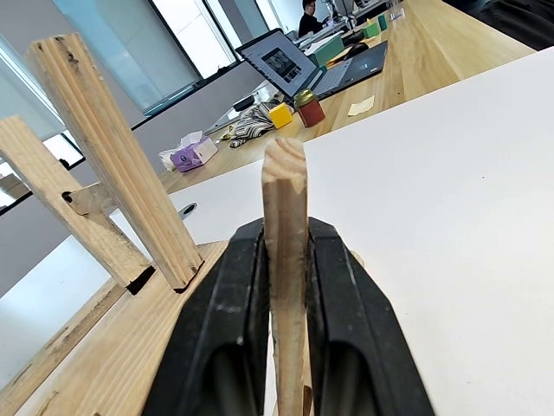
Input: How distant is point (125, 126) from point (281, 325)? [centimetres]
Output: 20.2 cm or so.
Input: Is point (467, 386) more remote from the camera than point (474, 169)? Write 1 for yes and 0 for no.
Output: 0
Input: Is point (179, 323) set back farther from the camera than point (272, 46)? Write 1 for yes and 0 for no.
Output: 0
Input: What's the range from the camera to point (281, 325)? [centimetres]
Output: About 9.2 cm from the camera.
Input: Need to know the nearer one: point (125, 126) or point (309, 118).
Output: Point (125, 126), by the look of it.
